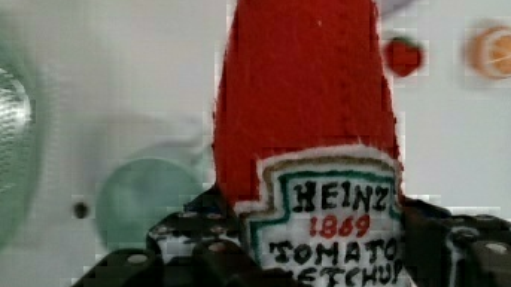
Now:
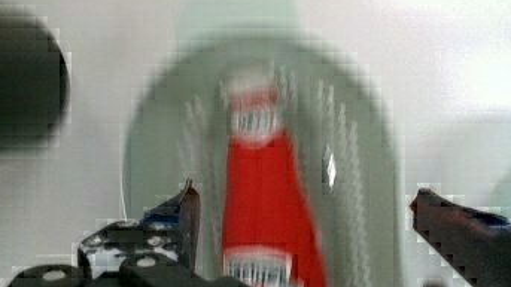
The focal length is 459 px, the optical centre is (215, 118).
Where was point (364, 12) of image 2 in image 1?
out of view
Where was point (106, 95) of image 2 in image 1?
[420, 106]
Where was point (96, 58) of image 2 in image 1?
[421, 83]
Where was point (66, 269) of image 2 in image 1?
on the gripper
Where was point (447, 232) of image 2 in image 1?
on the gripper
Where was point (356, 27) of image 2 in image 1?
out of view
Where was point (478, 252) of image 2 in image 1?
on the gripper
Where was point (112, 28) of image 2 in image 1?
[436, 68]
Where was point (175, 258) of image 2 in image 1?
on the gripper
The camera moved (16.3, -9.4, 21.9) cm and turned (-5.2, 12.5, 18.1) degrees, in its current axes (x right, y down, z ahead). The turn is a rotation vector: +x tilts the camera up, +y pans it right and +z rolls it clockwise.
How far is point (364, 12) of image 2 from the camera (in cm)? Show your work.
In image 1: out of view, so can't triangulate
Depth by eye ≈ 31.8 cm
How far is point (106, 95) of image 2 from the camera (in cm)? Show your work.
In image 1: (420, 106)
Lens distortion: small
Without the rotation = (420, 106) rotated by (5.2, -12.5, -18.1) degrees = (293, 22)
Shift in x = 293 − 106 = 187 px
Pixels from centre = 293 − 215 = 78 px
Depth = (focal length × move right − pixels from centre × move ahead) / shift = (459 × 16.3 − 78 × 21.9) / 187 = (7481.7 − 1708.2) / 187 = 5773.5 / 187 = 30.9 cm
